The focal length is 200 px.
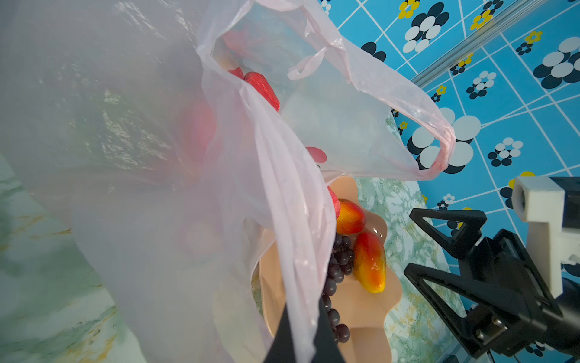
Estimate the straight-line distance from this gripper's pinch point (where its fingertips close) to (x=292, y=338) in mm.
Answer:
34

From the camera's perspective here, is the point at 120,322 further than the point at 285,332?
Yes

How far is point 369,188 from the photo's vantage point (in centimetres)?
50.2

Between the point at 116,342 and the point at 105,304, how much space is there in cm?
3.1

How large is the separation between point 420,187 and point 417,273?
632 mm

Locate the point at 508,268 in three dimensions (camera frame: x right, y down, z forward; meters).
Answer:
(0.185, 0.084, 0.183)

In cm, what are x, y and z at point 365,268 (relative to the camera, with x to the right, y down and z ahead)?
(9.5, 14.0, 30.5)

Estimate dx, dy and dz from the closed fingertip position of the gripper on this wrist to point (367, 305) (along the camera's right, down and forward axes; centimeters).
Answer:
(10.1, 14.6, 21.9)

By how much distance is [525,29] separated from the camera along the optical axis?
1.897 feet

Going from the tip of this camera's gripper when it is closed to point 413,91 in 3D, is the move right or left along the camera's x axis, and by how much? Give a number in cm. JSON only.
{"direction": "right", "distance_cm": 7.1}

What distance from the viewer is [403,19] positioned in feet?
1.876

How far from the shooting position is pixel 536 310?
0.486ft

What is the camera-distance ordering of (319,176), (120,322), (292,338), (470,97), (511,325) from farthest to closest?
(470,97) → (120,322) → (511,325) → (319,176) → (292,338)

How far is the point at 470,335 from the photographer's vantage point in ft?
0.567

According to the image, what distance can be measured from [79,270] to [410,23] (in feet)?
2.641

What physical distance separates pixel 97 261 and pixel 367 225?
1.128 feet

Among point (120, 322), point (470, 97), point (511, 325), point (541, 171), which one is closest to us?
point (511, 325)

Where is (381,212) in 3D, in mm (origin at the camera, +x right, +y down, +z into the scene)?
(192, 99, 496)

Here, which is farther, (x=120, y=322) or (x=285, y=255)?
(x=120, y=322)

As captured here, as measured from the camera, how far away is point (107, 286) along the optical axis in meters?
0.179

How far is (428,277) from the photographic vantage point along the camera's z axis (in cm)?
18.9

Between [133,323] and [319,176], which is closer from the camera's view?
[319,176]

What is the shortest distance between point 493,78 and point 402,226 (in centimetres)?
52.3

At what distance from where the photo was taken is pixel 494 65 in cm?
62.3

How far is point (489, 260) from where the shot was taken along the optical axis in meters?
0.220

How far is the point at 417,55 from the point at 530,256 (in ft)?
2.220

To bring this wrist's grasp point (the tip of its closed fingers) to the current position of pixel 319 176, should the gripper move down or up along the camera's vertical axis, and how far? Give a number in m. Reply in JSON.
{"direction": "up", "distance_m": 0.048}
